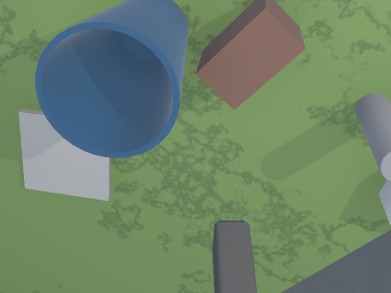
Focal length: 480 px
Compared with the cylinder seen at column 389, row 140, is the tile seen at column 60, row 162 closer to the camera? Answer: no
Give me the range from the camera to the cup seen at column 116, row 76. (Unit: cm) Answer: about 27.8 centimeters
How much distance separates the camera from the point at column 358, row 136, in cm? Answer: about 32.0 centimeters
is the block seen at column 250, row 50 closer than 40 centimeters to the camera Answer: yes
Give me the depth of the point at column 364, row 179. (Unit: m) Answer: about 0.336 meters
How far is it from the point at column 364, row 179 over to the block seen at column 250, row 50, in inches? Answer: about 5.5 inches
